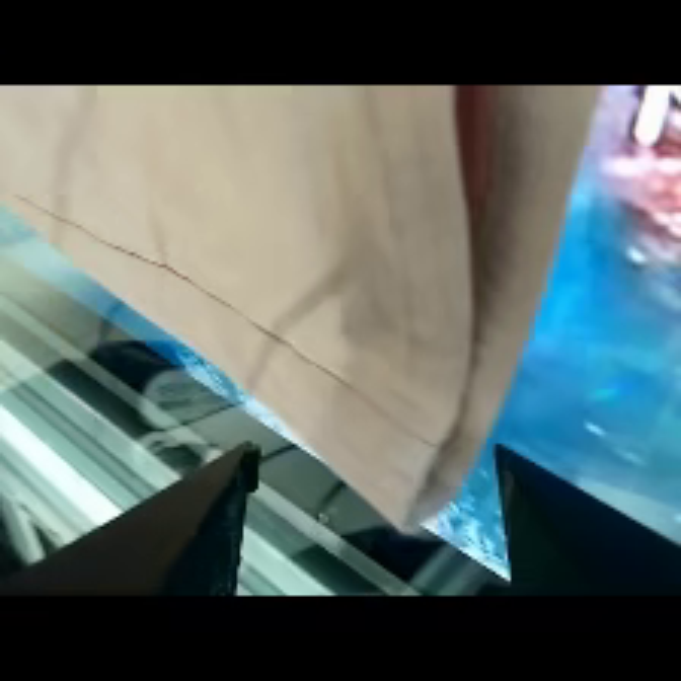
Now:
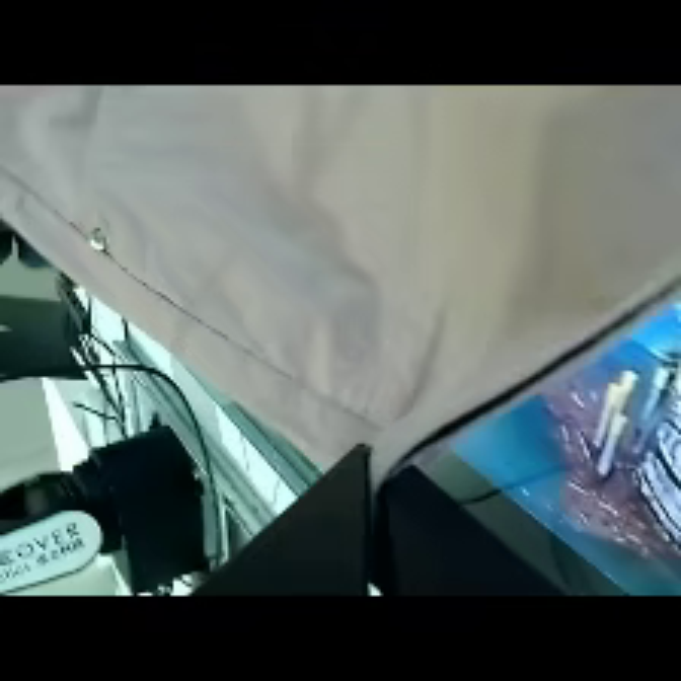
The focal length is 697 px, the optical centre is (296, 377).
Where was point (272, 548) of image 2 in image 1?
on the gripper
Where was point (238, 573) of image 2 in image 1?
on the gripper
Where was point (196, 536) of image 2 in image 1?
[0, 545]
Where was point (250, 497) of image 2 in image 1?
[49, 493]
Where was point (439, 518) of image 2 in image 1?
on the gripper
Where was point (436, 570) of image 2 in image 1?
on the gripper
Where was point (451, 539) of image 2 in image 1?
on the gripper
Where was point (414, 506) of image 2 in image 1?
on the gripper
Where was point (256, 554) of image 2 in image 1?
on the gripper
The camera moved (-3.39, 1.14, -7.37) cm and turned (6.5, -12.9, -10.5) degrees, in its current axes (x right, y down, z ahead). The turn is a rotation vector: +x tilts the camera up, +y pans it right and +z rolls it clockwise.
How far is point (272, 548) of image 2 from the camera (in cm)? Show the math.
Same point in image 1: it moves with the camera, so can't triangulate
Depth by eye ≈ 11.0 cm
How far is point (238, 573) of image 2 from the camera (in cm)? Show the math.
Same point in image 1: it moves with the camera, so can't triangulate
Depth by eye ≈ 10.2 cm
